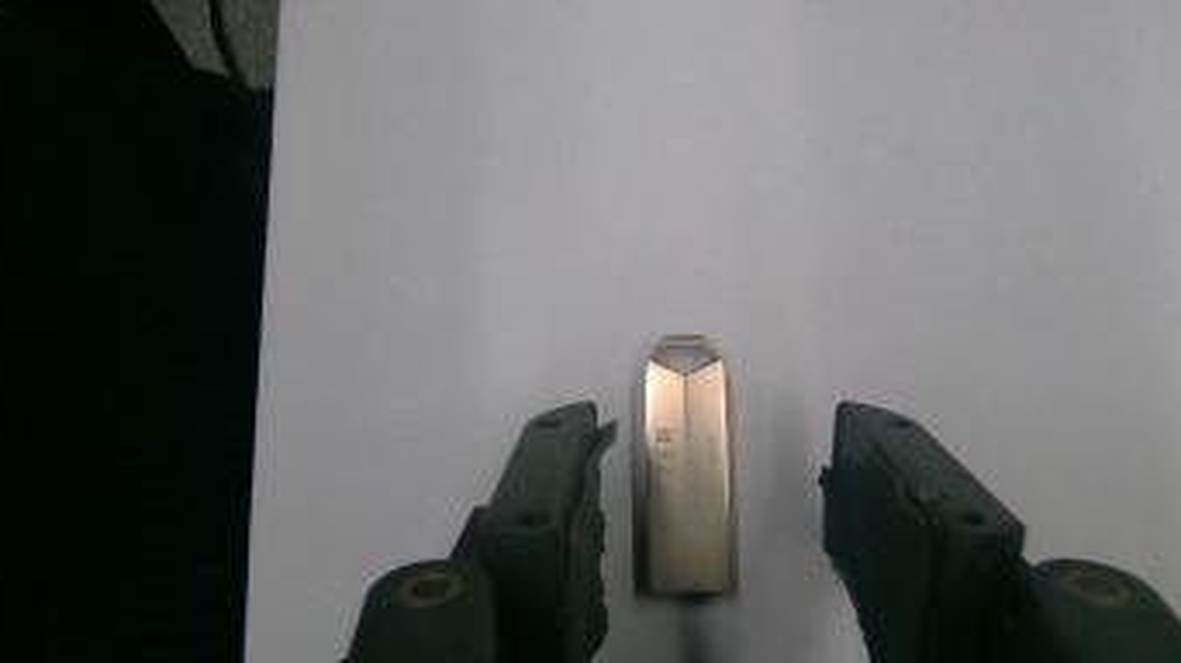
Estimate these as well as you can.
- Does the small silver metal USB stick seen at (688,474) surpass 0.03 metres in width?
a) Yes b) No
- b) No
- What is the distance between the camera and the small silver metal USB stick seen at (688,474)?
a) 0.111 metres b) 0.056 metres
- a) 0.111 metres
